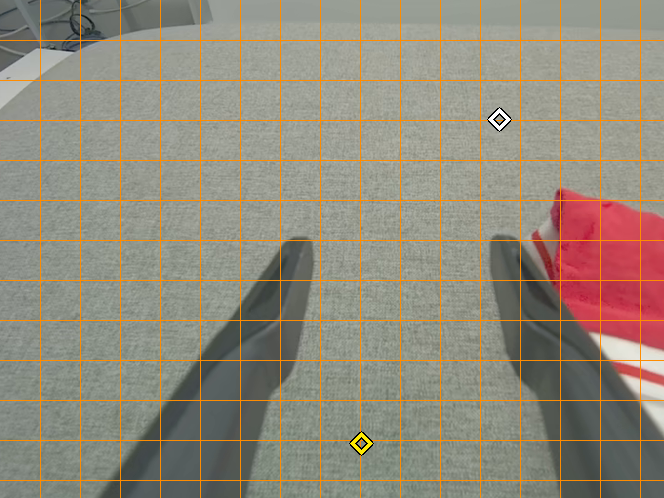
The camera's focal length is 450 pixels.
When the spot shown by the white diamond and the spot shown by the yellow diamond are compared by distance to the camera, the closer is the spot shown by the yellow diamond.
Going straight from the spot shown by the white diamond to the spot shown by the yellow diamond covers 19 centimeters.
